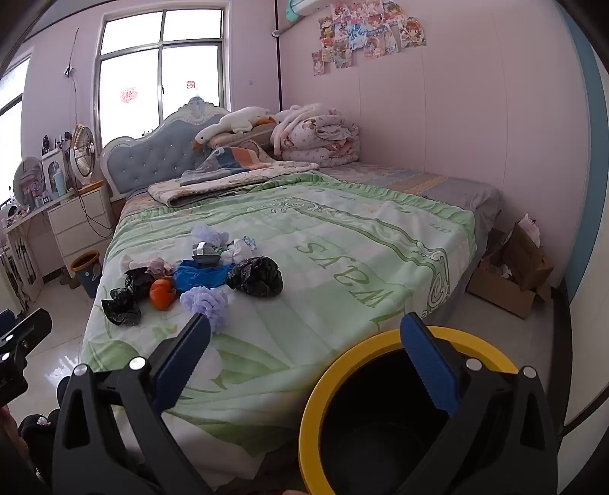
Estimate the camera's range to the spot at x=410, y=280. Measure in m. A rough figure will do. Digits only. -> 0.36
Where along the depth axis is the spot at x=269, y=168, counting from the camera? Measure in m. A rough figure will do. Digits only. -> 1.42
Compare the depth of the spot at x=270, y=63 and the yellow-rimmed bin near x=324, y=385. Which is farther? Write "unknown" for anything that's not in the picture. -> spot at x=270, y=63
